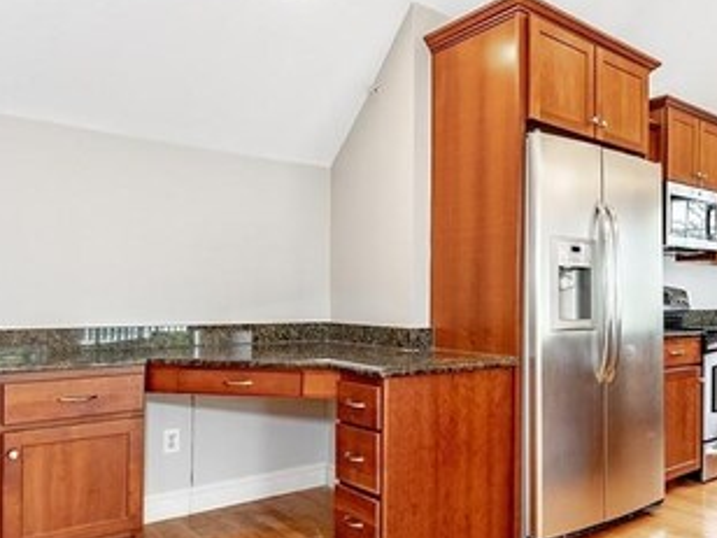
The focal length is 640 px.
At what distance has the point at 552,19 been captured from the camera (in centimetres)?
269

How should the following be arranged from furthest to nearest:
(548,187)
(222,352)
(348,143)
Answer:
(348,143) → (222,352) → (548,187)

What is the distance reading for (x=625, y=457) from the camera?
280 centimetres

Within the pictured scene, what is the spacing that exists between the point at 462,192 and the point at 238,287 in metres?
1.37

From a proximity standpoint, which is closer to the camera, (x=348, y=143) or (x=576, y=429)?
(x=576, y=429)

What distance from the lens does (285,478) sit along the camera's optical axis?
3.70 m

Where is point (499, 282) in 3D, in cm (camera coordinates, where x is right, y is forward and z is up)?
(62, 270, -6)

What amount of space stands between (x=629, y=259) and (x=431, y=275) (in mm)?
952

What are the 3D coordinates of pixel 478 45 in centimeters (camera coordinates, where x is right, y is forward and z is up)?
(55, 286, 100)

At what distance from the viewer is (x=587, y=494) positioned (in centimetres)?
267

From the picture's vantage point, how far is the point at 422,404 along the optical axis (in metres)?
2.41

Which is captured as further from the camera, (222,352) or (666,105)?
(666,105)

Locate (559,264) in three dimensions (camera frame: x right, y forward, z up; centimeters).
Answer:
(86, 261, 2)

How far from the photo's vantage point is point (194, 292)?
3.51 m

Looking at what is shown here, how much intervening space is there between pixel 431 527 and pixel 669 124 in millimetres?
2857

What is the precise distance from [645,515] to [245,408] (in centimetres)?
216

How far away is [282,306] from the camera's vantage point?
12.2ft

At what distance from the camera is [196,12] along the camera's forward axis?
302 cm

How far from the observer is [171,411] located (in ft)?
11.1

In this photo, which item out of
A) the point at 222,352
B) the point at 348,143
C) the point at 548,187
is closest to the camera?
the point at 548,187

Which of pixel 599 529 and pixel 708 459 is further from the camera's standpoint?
pixel 708 459

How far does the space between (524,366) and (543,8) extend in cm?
152

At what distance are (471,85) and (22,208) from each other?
6.65 feet
